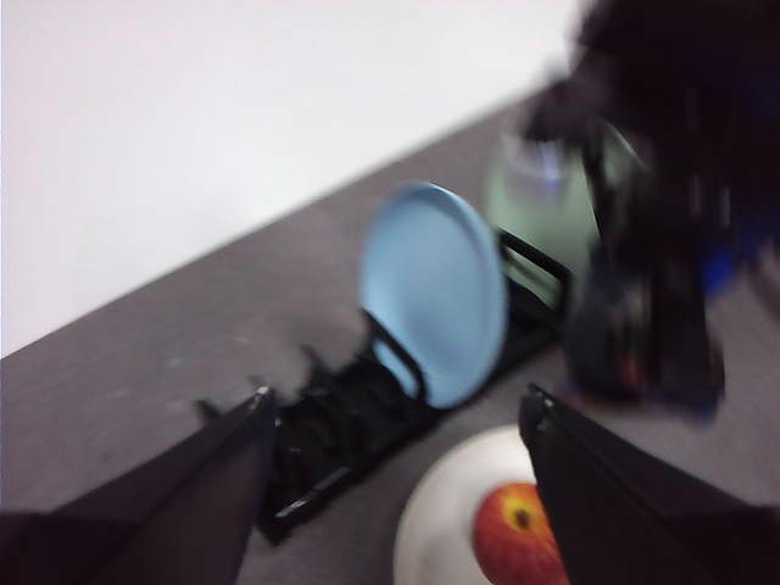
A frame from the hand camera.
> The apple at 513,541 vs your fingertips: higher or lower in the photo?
lower
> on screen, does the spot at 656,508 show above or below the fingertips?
below
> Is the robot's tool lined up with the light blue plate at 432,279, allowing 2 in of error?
no
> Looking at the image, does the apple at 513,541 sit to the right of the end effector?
yes
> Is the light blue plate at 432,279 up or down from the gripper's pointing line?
down
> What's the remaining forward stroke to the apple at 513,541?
~16.0 cm
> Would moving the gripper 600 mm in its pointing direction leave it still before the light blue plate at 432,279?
no
